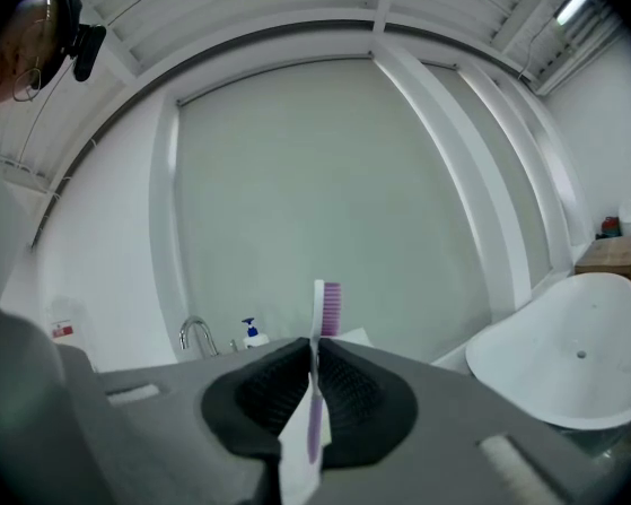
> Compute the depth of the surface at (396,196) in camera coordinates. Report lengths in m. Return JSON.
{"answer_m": 0.756}
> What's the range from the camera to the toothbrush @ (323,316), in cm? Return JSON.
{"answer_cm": 9.8}
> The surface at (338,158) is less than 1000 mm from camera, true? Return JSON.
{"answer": true}
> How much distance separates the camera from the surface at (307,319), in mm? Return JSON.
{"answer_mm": 695}
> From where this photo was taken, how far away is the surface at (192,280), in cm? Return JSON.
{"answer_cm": 71.3}
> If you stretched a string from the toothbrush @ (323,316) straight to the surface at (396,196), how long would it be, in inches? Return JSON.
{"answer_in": 32.4}
